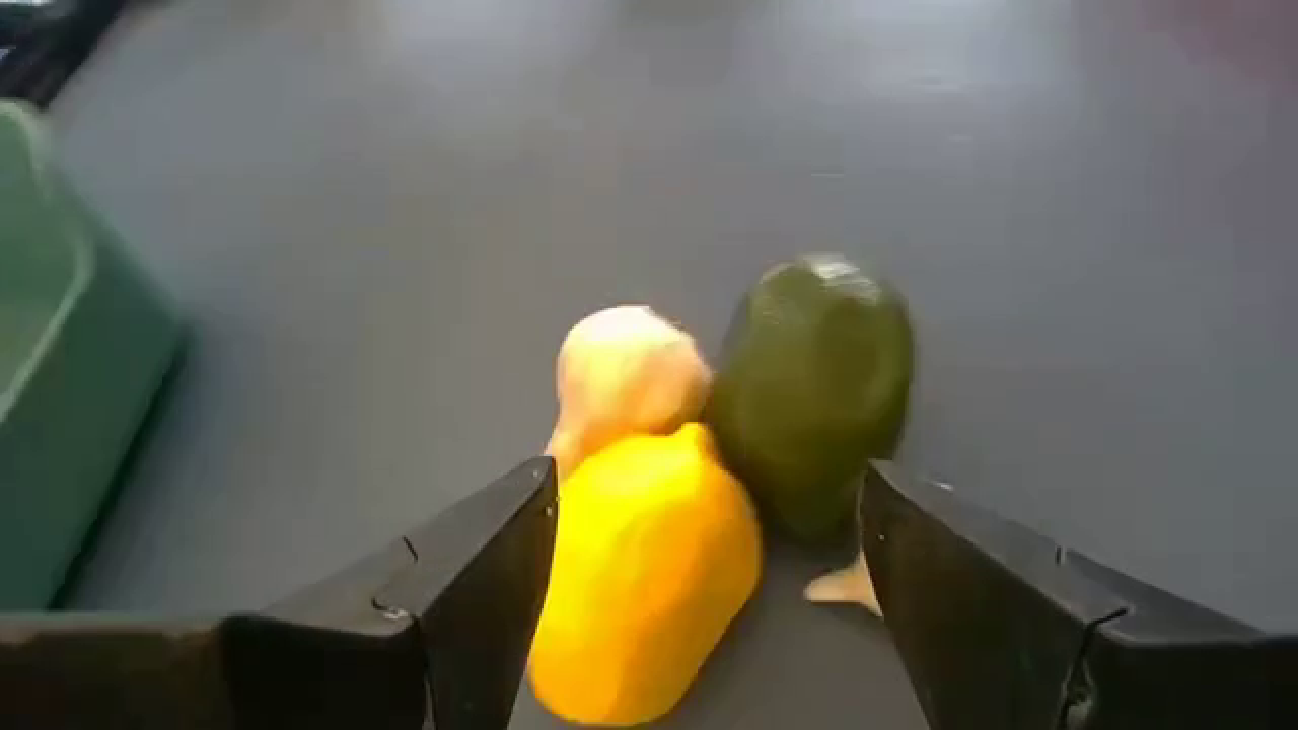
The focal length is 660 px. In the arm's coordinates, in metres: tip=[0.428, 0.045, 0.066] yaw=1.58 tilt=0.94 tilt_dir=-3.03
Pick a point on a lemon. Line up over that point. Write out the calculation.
Lemon: at (633, 568)
Where the gripper would land: (727, 559)
Gap right in the picture ≈ -0.019 m
Gap up in the picture ≈ -0.005 m
Picture right, in the arm's axes = (cos(yaw), sin(yaw)) = (cos(1.58), sin(1.58)) = (-0.009, 1.000)
Picture up, in the arm's axes = (-sin(yaw), cos(yaw)) = (-1.000, -0.009)
Move = gap right * picture right + gap up * picture up = -0.019 * (-0.009, 1.000) + (-0.005) * (-1.000, -0.009) = (0.005, -0.019) m
Target = tip + move = (0.428, 0.045) + (0.005, -0.019) = (0.433, 0.026) m
Length of the move = sqrt(0.005^2 + (-0.019)^2) = 0.01965 m
Lined up before the move (within 0.02 m)? 0.01965 < 0.02, so yes
